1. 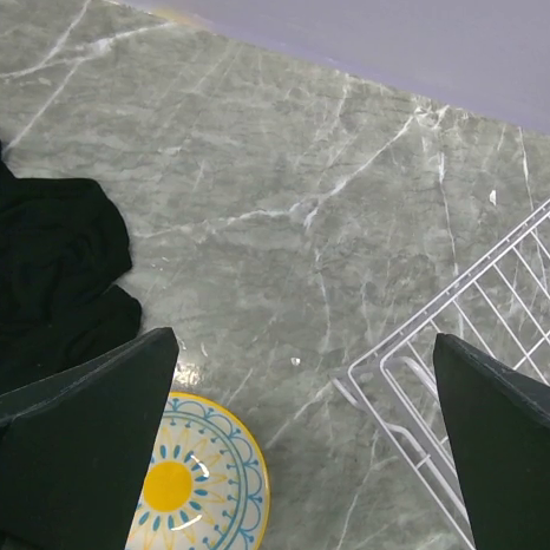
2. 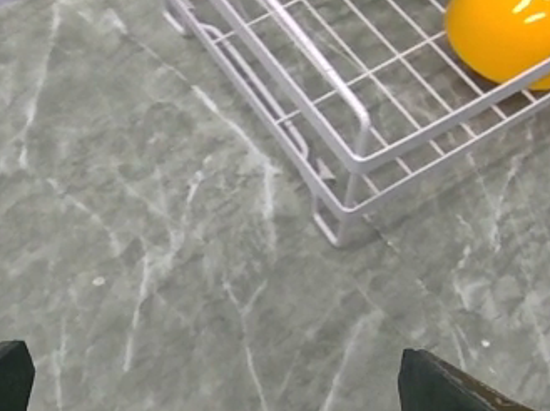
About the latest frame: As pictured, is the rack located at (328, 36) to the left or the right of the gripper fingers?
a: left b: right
b
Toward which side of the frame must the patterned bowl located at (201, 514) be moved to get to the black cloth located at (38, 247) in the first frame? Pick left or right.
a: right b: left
b
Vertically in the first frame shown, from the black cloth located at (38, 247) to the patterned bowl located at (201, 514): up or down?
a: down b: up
a
